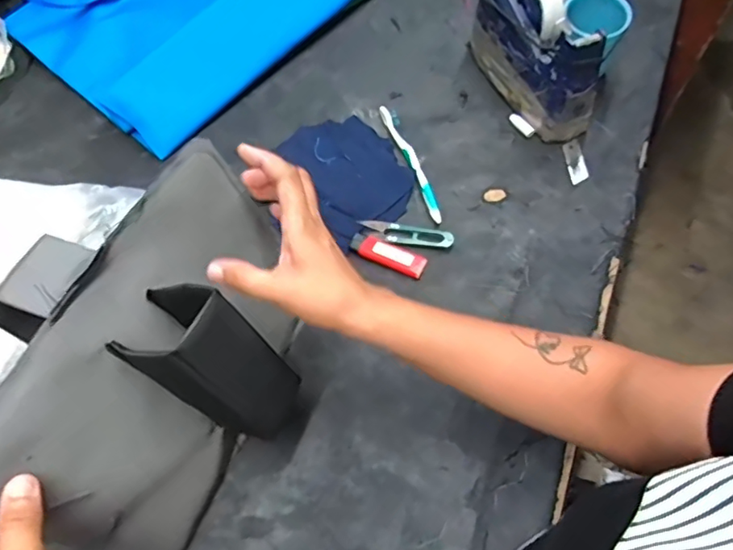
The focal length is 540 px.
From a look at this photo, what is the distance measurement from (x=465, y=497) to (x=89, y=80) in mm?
710

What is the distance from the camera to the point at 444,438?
0.473 metres

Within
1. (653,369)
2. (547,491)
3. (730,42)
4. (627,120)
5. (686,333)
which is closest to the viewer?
(653,369)

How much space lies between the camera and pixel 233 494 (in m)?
0.458

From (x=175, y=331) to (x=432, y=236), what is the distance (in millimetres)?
286

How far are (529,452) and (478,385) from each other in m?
0.112

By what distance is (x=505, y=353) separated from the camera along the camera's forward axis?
1.262 ft

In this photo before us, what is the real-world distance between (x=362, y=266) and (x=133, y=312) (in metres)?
0.253

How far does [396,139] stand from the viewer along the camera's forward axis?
63.9 centimetres

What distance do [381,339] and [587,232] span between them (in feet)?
1.008

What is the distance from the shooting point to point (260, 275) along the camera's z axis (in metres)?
0.369

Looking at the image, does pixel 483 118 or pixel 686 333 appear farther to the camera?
pixel 686 333

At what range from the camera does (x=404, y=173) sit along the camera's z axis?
612mm

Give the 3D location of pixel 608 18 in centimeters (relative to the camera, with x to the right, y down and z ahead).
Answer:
(28.6, -30.3, 63.9)

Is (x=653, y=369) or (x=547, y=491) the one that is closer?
(x=653, y=369)

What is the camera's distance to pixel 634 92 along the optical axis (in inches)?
26.48

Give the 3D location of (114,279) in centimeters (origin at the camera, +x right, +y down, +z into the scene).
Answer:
(-16.0, 0.3, 34.3)

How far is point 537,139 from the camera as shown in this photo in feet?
2.077

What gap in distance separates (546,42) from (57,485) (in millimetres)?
586

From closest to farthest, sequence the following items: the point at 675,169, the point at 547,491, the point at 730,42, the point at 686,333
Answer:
the point at 547,491, the point at 686,333, the point at 675,169, the point at 730,42

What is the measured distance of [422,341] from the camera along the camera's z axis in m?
0.386

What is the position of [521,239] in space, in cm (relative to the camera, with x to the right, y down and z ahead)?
(16.3, -3.7, 56.8)

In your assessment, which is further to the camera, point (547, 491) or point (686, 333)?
point (686, 333)
